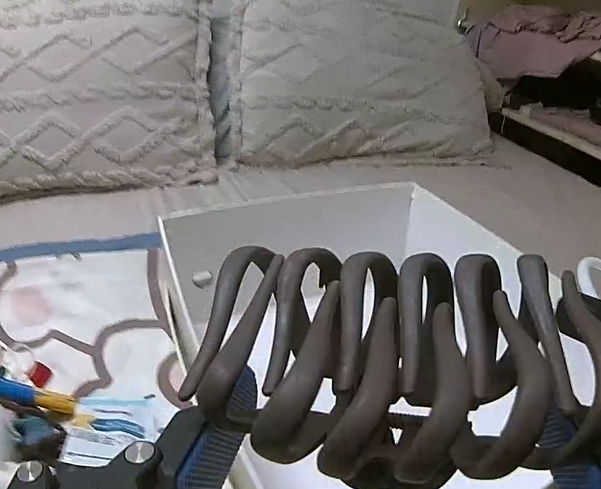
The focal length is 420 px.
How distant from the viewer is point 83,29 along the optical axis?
580mm

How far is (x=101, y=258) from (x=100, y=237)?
0.16 metres

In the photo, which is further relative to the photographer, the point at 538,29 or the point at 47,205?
the point at 538,29

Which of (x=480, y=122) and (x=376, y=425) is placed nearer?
(x=376, y=425)

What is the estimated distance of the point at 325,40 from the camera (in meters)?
0.77

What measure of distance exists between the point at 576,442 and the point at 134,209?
65.5 cm

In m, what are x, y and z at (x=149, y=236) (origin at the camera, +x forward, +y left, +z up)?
(0.501, 0.190, 0.010)

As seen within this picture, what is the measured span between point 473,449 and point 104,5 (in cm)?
79.1

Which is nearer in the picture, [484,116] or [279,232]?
[279,232]

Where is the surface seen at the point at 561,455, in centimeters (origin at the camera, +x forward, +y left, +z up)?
(6.3, -5.0, -4.2)

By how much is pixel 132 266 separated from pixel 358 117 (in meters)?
0.57

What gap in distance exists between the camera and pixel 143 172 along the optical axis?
2.264 feet

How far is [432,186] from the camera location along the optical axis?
79.1 centimetres

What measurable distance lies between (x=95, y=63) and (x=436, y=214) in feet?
1.96

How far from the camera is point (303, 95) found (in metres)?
0.77

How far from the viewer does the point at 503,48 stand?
43.51 inches

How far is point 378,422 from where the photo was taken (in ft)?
0.25

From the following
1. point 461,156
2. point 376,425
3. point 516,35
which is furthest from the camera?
point 516,35

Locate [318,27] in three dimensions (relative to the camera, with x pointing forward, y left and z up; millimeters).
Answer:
(765, -19, 434)

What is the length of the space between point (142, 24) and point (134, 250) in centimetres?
44.6

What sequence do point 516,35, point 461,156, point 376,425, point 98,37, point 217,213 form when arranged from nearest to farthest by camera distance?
point 376,425 → point 217,213 → point 98,37 → point 461,156 → point 516,35

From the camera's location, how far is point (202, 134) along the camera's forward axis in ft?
2.44

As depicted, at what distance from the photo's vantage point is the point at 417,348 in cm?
8.4
